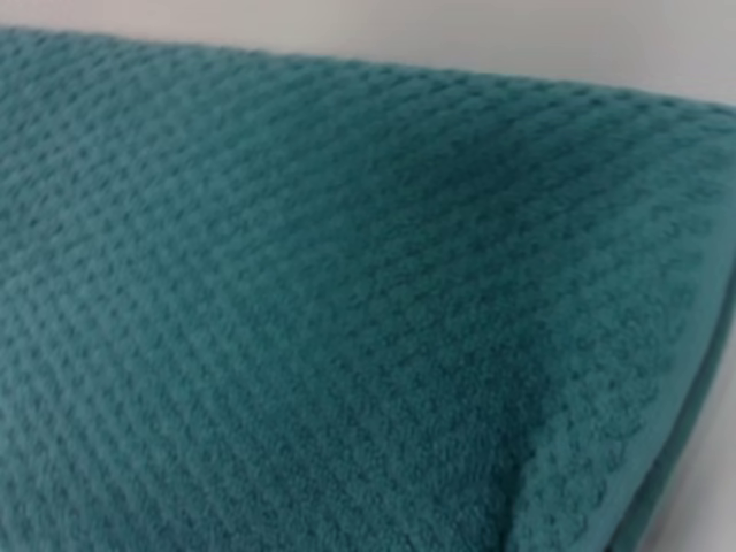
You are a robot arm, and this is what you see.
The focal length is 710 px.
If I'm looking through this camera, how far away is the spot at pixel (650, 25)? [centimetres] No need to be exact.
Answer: The depth is 20cm.
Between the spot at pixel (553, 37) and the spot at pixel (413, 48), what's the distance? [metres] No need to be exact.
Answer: That's roughly 0.04m.
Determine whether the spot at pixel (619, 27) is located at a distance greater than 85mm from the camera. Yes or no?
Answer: Yes
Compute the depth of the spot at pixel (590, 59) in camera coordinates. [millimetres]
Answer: 202mm or so.
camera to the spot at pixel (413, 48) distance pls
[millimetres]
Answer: I'd estimate 206mm.
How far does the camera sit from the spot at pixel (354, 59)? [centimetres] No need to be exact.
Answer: It's roughly 21cm from the lens.
